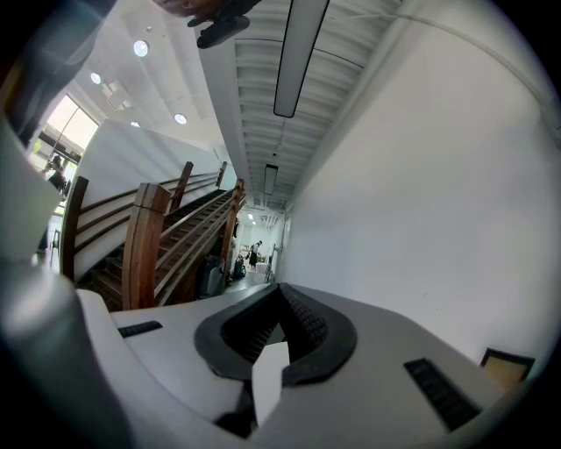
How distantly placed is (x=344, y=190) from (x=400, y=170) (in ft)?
1.558

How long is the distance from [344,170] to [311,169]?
1.062 meters

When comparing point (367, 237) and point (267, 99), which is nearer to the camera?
point (367, 237)

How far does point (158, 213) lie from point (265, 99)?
1.492 m

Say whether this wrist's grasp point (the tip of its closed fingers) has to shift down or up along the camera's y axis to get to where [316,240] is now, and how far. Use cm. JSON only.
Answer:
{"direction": "down", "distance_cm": 15.9}

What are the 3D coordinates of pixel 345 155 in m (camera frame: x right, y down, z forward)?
(0.524, -0.520, 0.943)

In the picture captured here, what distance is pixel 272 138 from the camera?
1765 millimetres

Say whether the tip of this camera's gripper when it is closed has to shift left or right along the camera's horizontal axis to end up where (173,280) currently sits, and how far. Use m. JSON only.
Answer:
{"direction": "left", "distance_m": 1.022}

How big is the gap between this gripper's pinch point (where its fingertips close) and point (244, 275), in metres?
4.078

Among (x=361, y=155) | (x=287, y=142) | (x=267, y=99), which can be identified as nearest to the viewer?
(x=361, y=155)

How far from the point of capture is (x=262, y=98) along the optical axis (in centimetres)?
113.4

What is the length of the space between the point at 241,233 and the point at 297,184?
2.138 m

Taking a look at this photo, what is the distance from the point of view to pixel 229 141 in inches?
63.97

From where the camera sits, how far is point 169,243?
1566mm

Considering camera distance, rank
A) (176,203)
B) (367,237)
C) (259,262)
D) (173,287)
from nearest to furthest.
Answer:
(367,237), (173,287), (176,203), (259,262)

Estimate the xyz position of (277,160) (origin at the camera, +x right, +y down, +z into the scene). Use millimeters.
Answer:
(-62, -1084, 2298)

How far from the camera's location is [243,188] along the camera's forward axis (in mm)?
2936

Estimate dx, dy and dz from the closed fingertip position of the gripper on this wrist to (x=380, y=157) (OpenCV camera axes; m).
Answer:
(0.532, -0.382, 0.451)

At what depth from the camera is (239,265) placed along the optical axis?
138.42 inches

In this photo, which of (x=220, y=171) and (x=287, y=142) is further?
(x=220, y=171)

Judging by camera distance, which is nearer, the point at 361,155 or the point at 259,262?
the point at 361,155

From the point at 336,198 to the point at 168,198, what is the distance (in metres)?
1.243

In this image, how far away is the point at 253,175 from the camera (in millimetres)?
2980

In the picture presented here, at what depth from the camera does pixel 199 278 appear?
1.728 metres

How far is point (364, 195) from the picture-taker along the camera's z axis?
68.3 cm

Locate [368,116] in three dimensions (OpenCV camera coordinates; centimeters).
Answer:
(58.1, -68.8, 64.2)

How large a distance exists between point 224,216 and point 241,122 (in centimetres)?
159.2
